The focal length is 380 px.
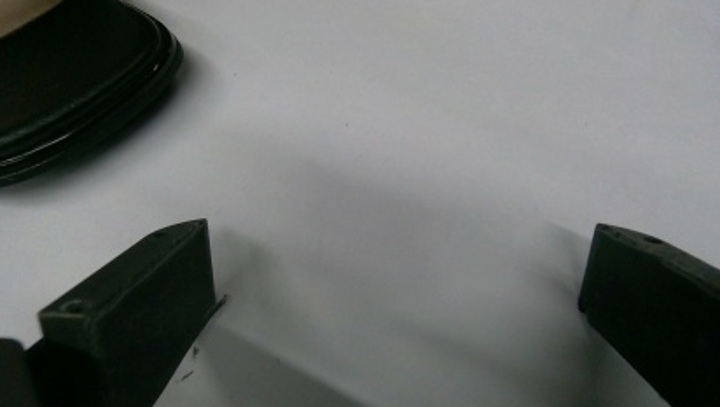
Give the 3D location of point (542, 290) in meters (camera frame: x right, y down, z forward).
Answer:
(0.049, 0.024, 0.102)

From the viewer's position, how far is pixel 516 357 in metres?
0.10

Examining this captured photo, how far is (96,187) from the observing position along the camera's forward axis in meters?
0.12

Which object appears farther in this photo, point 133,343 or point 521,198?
point 521,198

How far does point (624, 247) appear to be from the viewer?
73 mm

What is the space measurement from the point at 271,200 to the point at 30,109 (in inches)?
2.76

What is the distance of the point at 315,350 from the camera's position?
0.10m

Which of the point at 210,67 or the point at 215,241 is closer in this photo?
the point at 215,241

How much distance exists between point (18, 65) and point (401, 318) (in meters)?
0.13

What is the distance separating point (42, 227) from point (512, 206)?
0.14 m

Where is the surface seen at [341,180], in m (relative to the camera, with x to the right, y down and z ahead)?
(-0.006, -0.007, 0.117)

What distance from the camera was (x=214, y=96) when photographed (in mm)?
132

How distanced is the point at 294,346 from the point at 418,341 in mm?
32

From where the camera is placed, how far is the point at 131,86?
0.367 ft

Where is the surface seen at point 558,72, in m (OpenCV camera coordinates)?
(0.071, -0.047, 0.136)

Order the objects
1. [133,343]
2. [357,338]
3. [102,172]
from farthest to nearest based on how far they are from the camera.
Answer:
[102,172] > [357,338] > [133,343]

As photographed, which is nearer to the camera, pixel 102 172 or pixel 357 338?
pixel 357 338

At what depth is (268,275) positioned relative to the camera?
105mm

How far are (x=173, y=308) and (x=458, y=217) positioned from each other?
0.08m

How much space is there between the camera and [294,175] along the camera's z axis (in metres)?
0.12

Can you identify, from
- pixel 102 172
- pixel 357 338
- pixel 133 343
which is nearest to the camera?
pixel 133 343

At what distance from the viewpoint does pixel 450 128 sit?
0.412 ft

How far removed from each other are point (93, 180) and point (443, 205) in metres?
0.11
